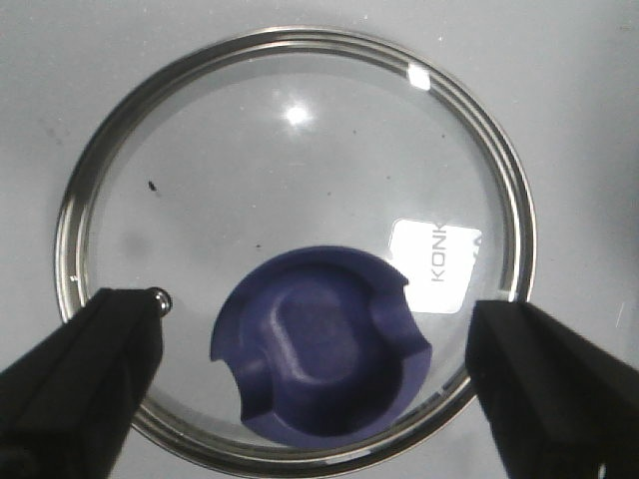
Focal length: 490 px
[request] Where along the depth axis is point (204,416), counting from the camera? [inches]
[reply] roughly 7.8 inches
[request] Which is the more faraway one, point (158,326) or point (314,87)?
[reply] point (314,87)
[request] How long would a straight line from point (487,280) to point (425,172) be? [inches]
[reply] roughly 2.1 inches
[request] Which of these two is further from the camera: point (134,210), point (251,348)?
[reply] point (134,210)
